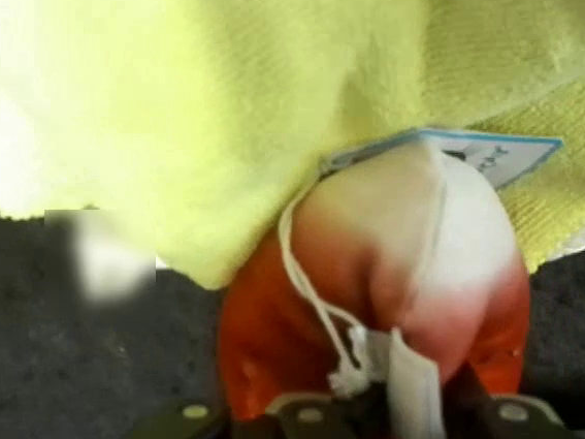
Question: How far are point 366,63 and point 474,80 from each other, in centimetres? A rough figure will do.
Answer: 2 centimetres or so.

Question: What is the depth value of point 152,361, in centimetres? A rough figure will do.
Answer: I'd estimate 23 centimetres.

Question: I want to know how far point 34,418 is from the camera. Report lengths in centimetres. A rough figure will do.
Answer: It's roughly 24 centimetres from the lens.

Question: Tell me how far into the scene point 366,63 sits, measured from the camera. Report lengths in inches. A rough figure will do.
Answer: 6 inches.

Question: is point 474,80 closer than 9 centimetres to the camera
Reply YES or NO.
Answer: NO

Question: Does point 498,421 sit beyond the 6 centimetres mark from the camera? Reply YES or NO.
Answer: YES

